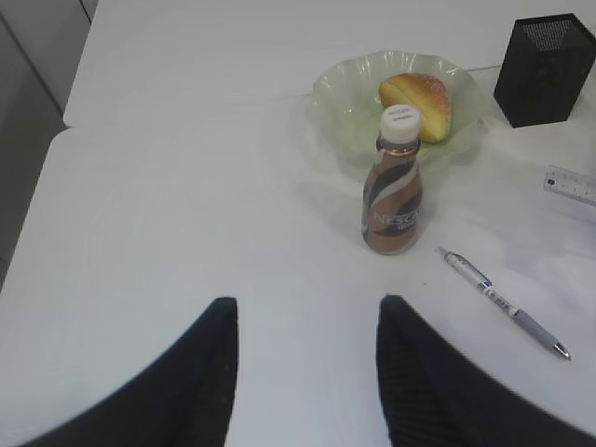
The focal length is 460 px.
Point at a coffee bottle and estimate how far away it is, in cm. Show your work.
Pixel: (392, 200)
Edge pixels: (367, 178), (421, 181)
Size in the image = sqrt((421 - 367)**2 + (181 - 178)**2) = 54 px
Real size ~ 4.8 cm
Distance from the camera = focal length * real size / size in the image = 460 * 4.8 / 54 = 40.9 cm
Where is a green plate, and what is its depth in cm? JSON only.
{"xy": [345, 112], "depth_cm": 61.3}
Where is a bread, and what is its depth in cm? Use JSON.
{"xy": [417, 98], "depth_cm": 55.1}
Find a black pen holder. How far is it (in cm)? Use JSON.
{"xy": [550, 66], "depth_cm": 51.6}
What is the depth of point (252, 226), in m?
0.519
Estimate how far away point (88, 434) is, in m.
0.063
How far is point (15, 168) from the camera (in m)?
1.195
